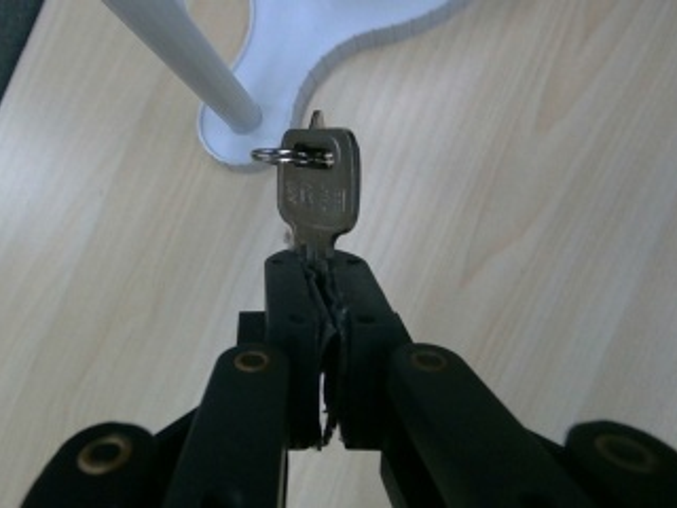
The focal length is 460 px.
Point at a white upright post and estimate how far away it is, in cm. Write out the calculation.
Pixel: (187, 58)
Edges: (172, 70), (203, 39)
Size in the image = √((203 − 172)² + (70 − 39)²) = 44 px
Real size ≈ 1.9 cm
Distance = focal length × real size ÷ size in the image = 460 × 1.9 ÷ 44 = 19.9 cm
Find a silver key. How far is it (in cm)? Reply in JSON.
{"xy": [316, 193], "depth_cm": 11.5}
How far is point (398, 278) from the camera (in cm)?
24.9
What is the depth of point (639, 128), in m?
0.226
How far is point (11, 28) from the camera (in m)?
1.129
